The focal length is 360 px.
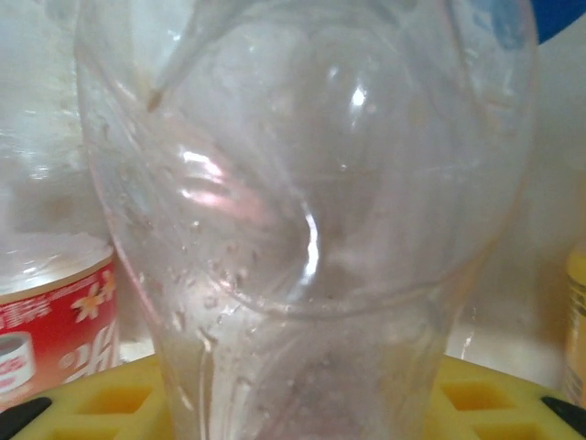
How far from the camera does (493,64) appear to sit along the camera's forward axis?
0.339 feet

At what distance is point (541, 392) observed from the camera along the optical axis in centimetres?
6.5

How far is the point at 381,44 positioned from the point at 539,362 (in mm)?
115

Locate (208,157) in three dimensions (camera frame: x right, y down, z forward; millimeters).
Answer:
(-26, -20, 110)

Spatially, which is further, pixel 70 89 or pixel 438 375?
pixel 70 89

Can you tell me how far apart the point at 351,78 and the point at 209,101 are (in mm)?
43

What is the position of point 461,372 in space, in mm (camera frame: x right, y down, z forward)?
(35, 30, 73)

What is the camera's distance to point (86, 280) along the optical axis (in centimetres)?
9.2

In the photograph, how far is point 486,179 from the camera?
0.355 ft

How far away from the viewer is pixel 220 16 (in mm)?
106

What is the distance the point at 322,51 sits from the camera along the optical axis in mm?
106

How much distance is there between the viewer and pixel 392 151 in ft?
0.352

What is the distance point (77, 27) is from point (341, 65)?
0.272ft

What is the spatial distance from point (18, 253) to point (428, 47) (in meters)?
0.156

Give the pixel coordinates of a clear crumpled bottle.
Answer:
[302,230]

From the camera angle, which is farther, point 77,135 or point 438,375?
point 77,135

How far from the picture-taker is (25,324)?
0.080m
